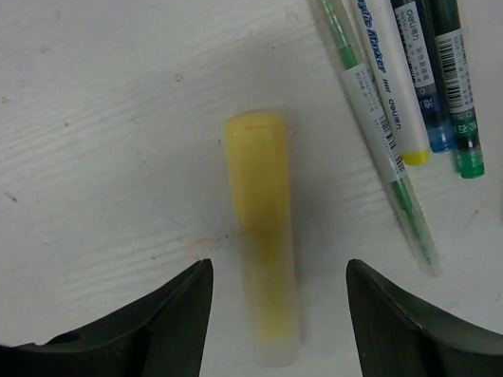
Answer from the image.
Still short of the green cap at (x=470, y=162) after the jaws advance 1.3 centimeters straight ahead?
[1] Yes
[2] No
1

Tell me the distance from the viewpoint to the yellow cap at (x=418, y=158).
[1] 15 centimeters
[2] 10 centimeters
[3] 22 centimeters
1

In this wrist-cam shot, is the yellow cap at (x=418, y=158) right of the fingers?
[1] No
[2] Yes
2

Where does the green cap at (x=470, y=162) sit laterally compared with the fingertips?
[1] 8 centimeters right
[2] 8 centimeters left
1

